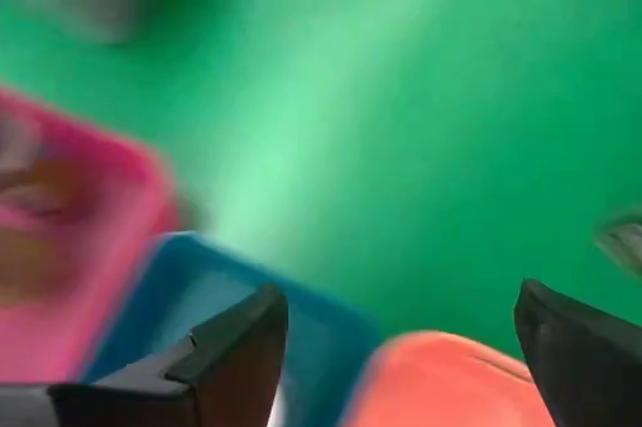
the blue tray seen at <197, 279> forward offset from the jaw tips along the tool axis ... 13.8 cm
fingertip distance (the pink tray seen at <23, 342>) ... 24.9 cm
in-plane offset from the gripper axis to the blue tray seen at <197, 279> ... left: 11.6 cm; down: 6.3 cm
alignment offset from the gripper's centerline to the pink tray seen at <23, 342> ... left: 20.9 cm; down: 8.7 cm
